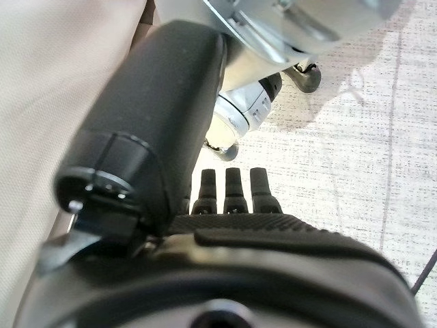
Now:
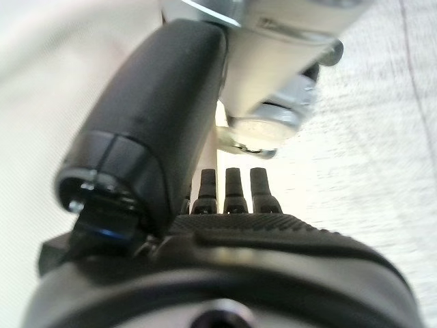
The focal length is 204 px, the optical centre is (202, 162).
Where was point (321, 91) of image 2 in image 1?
[291, 112]
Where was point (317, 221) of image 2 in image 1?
hidden
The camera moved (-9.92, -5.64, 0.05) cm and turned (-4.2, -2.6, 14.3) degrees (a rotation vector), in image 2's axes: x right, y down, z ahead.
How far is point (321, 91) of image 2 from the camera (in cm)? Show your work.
In image 1: (291, 112)
Lens distortion: small
Corrected for the turn = (291, 112) rotated by (4.2, 2.6, -14.3) degrees = (287, 72)
Disparity in x = 287 - 321 = -34 px
Pixels from centre = 287 - 202 = 85 px
Depth = (focal length * move right - pixels from centre * move ahead) / disparity = (204 * (-9.92) - 85 * 0.05) / (-34) = (-2023.68 - 4.25) / (-34) = -2027.93 / (-34) = 59.6 cm
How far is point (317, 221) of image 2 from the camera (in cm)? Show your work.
In image 1: hidden, so can't triangulate
Depth ~ 58.9 cm
